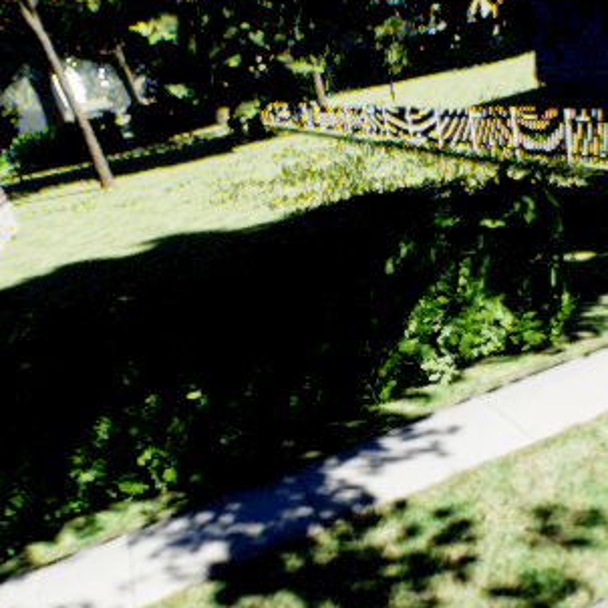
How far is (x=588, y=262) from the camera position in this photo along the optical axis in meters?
10.2

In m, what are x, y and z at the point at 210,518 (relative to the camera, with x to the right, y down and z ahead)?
(-0.92, 2.16, 6.33)

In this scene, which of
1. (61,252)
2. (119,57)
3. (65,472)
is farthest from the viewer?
(119,57)

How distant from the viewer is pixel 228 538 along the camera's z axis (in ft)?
19.5

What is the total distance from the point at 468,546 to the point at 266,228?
46.0ft

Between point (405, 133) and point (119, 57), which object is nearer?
point (405, 133)

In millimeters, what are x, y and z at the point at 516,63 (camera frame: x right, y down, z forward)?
(15994, -17574, 49204)

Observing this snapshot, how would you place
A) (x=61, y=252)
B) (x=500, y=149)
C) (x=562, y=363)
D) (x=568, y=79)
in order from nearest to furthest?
(x=562, y=363) < (x=500, y=149) < (x=61, y=252) < (x=568, y=79)

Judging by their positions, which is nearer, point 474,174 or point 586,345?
point 586,345

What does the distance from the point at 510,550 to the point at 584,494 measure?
913 millimetres

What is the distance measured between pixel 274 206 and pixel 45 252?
26.7ft

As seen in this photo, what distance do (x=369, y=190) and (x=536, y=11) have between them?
526 inches

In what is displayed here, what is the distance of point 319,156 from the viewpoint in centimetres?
2851

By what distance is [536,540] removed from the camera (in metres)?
4.84

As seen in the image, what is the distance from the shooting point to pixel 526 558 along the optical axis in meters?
4.69

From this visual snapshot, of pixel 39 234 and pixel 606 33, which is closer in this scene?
pixel 606 33

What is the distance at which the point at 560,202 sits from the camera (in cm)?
792

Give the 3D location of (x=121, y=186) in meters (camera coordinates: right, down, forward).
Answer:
(-9.15, -5.78, 35.42)

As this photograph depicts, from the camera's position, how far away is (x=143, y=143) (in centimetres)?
6031

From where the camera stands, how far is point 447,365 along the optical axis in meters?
7.76

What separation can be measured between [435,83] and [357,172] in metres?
30.1

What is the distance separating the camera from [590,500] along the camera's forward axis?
5.09 meters

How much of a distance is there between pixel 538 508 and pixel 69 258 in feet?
60.5
